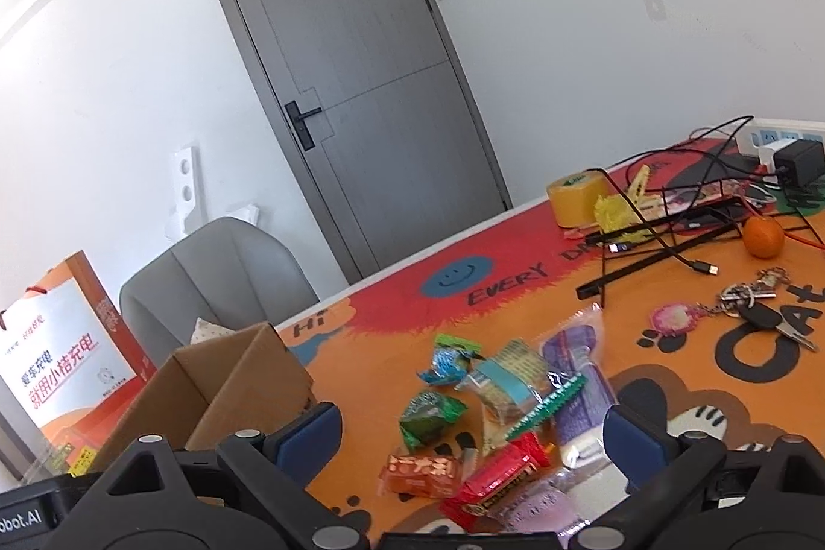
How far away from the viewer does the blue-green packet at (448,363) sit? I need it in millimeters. 369 mm from the camera.
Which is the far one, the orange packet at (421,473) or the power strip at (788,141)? The power strip is further away.
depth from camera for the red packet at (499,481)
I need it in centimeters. The red packet at (499,481) sits about 24.0 cm away.
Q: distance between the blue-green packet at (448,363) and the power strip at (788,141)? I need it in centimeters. The distance is about 49.6 cm.
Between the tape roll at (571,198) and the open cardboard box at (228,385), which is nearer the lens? Should be the open cardboard box.
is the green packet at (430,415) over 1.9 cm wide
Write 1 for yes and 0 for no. 1
